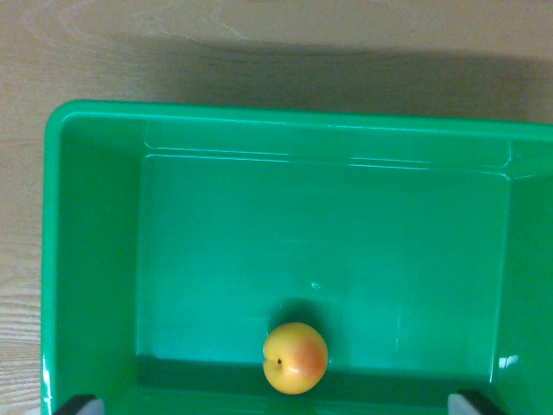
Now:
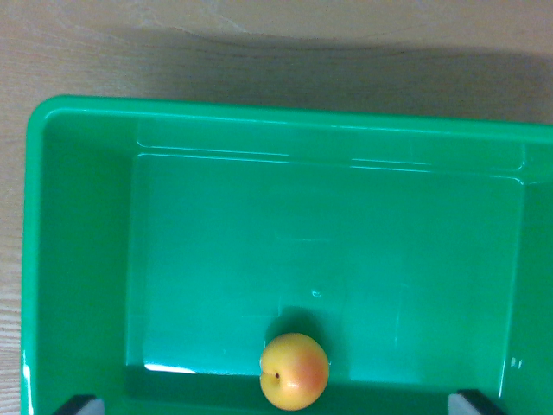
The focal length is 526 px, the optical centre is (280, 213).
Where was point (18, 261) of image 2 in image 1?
[33, 258]
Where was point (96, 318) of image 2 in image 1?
[108, 310]
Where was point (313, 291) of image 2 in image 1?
[312, 283]
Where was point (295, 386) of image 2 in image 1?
[297, 371]
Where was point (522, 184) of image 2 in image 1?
[508, 179]
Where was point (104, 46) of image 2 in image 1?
[112, 53]
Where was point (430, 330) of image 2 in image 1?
[424, 319]
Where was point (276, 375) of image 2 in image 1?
[279, 361]
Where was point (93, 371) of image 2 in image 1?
[106, 359]
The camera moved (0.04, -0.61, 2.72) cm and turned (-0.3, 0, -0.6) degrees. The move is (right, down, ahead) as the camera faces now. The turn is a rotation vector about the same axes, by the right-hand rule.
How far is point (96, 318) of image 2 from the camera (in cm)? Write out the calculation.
Match in image 1: (108, 310)
Lens distortion: small
Without the rotation = (108, 310) rotated by (0.3, 0, 0.6) degrees = (107, 305)
Disparity in y = 305 − 318 = -13 px
Pixels from centre = 305 − 213 = 92 px
Depth = (focal length × move down − pixels from centre × move ahead) / disparity = (526 × (-0.61) − 92 × 2.72) / (-13) = (-320.86 − 250.24) / (-13) = -571.1 / (-13) = 43.9 cm
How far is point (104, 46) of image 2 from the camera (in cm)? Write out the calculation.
Match in image 1: (112, 53)
Lens distortion: small
Without the rotation = (112, 53) rotated by (0.3, 0, 0.6) degrees = (113, 48)
Disparity in x = 113 − 104 = 9 px, too small to triangulate
Depth by eye ≈ 46.7 cm
